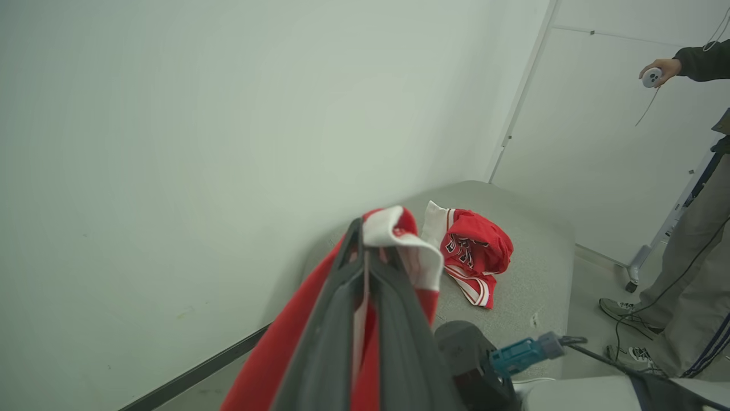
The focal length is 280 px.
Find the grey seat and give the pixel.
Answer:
(541,250)

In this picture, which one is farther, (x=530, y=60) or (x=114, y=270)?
(x=530, y=60)

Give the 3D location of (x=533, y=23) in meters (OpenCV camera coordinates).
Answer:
(0.808, -0.967, 1.298)

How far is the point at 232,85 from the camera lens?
417 millimetres

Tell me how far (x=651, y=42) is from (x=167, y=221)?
203.6 centimetres

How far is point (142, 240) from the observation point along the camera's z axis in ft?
1.352

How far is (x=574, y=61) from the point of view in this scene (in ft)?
4.587

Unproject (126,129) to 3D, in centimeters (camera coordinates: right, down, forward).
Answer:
(-31.7, -11.6, 33.8)

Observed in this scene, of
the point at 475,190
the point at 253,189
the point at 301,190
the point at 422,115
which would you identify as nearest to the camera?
the point at 253,189

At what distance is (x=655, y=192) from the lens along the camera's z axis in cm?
138.1

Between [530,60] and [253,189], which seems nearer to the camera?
[253,189]

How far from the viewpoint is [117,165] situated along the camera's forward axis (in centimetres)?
34.7

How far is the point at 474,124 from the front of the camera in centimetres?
129.0

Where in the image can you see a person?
(685, 268)

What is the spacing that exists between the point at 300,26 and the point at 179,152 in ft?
0.945

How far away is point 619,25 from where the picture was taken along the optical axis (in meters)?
1.259

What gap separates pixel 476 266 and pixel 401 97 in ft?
1.637

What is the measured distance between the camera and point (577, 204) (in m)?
1.584

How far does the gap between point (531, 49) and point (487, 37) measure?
2.288ft
